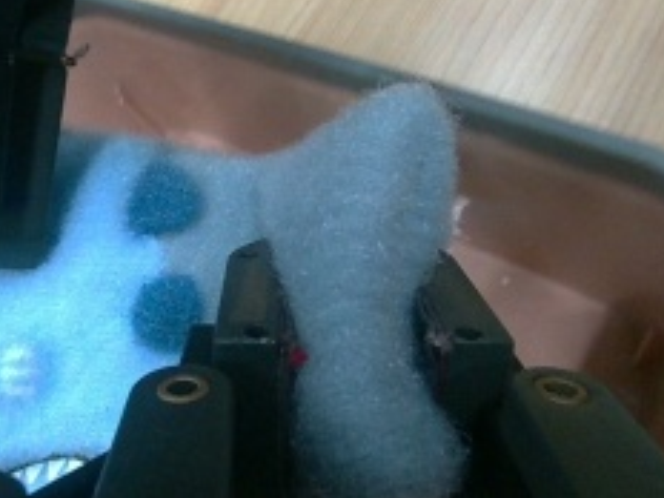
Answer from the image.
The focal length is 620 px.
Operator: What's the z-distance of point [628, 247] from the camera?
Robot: 167 mm
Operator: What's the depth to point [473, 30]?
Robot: 267 mm
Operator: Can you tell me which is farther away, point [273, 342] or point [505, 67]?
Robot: point [505, 67]
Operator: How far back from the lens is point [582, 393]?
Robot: 76 mm
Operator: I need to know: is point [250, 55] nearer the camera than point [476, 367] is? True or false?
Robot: false
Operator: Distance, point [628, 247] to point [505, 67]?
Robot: 114 mm
